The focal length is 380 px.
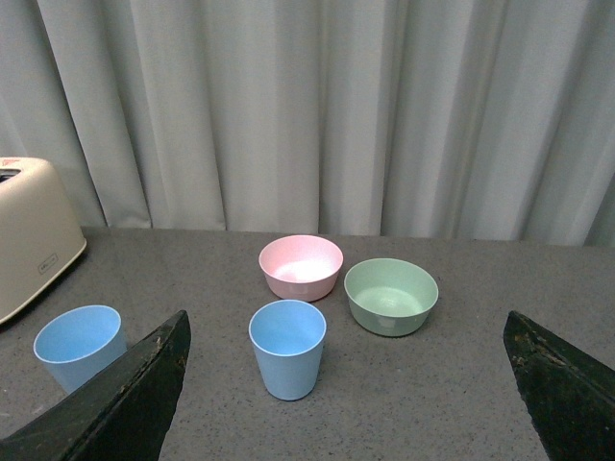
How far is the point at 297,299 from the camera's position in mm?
525

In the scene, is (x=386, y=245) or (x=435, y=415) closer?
(x=435, y=415)

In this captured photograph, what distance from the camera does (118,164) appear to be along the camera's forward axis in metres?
0.647

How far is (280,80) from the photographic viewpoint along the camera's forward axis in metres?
0.551

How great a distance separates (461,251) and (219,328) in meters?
0.425

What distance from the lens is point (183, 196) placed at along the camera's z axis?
67.4 centimetres

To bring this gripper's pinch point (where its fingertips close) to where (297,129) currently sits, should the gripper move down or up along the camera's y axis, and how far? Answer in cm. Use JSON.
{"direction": "up", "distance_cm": 18.7}

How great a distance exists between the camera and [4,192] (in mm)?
486

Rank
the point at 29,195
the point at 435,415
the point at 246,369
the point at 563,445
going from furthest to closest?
the point at 29,195
the point at 246,369
the point at 435,415
the point at 563,445

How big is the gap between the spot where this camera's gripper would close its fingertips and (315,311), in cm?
31.1

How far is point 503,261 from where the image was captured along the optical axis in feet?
2.061

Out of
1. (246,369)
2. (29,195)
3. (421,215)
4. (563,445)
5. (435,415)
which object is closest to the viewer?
(563,445)

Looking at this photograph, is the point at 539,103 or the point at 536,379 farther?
the point at 539,103

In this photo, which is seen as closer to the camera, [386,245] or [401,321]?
[401,321]

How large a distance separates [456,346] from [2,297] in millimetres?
576

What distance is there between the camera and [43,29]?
1.830 ft

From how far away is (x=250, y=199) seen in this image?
683 millimetres

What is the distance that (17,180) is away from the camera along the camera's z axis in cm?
50.9

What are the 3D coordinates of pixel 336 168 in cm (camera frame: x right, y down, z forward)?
(5.0, -11.5, 66.0)

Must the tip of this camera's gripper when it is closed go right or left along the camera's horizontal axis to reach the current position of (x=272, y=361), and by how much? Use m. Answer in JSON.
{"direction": "left", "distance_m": 0.041}

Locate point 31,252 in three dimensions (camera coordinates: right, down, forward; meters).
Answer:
(-0.382, 0.024, 0.523)

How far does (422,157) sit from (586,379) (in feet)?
2.015

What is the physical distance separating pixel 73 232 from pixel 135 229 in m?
0.129

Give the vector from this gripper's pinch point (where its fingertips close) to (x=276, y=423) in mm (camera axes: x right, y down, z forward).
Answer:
(-40, 165, 280)

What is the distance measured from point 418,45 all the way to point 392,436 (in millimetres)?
521

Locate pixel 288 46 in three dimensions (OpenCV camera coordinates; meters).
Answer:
(-0.027, -0.262, 0.529)

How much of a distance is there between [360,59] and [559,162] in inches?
15.37
